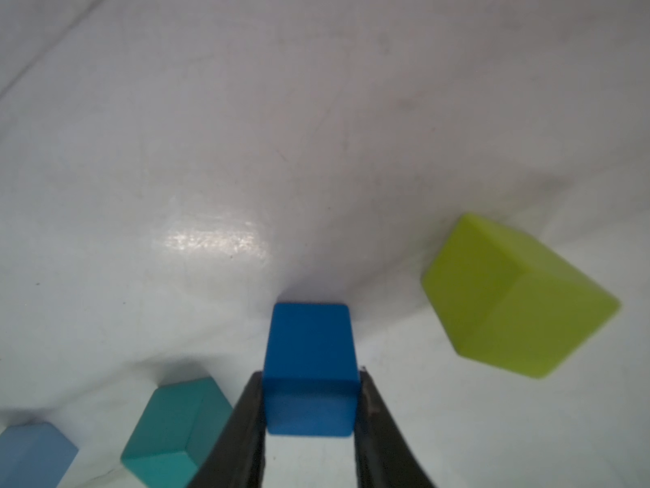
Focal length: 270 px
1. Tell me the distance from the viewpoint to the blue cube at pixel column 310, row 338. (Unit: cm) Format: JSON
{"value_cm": 9.4}
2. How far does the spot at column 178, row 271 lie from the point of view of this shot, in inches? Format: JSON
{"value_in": 4.0}
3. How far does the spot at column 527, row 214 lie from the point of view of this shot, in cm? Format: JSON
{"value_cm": 9.4}
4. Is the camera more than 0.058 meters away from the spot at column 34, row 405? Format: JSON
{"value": true}
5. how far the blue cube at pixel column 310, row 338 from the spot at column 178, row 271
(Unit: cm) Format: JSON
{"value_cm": 5.5}
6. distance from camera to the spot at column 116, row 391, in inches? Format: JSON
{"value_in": 5.3}
